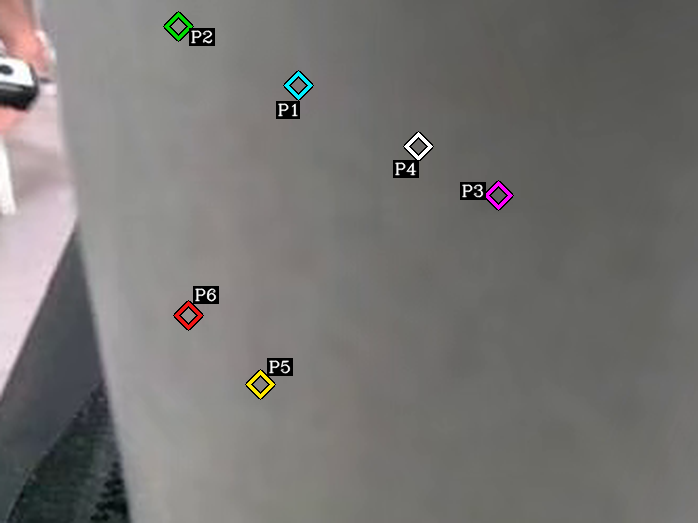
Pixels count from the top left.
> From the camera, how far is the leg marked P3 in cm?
4.5
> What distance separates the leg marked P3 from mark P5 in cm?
1.9
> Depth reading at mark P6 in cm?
5.3
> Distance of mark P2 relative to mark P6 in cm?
1.8
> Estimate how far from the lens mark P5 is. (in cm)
5.3
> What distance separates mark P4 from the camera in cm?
4.4
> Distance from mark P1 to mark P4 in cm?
0.7
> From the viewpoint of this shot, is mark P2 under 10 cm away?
Yes
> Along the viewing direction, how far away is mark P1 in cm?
4.4
